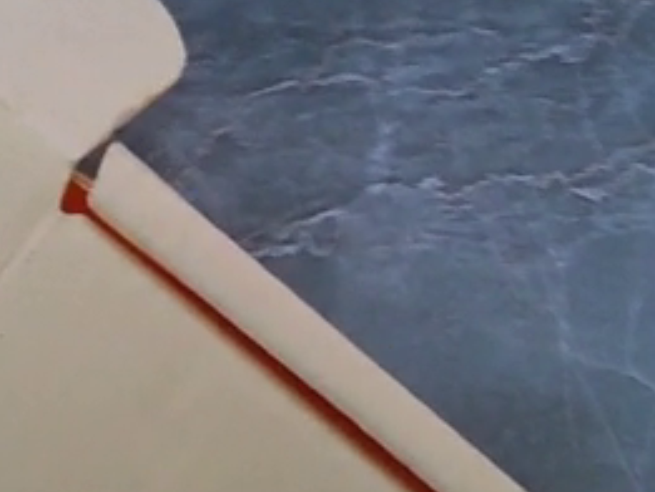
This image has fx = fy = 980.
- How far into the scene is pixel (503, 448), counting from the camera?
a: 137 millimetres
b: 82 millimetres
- a: 137 millimetres
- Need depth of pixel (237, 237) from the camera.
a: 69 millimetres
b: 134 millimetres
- b: 134 millimetres
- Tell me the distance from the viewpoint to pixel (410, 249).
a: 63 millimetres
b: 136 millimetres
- b: 136 millimetres
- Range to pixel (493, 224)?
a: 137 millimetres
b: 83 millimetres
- a: 137 millimetres
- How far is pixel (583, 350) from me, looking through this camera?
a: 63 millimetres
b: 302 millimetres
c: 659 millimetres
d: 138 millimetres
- d: 138 millimetres
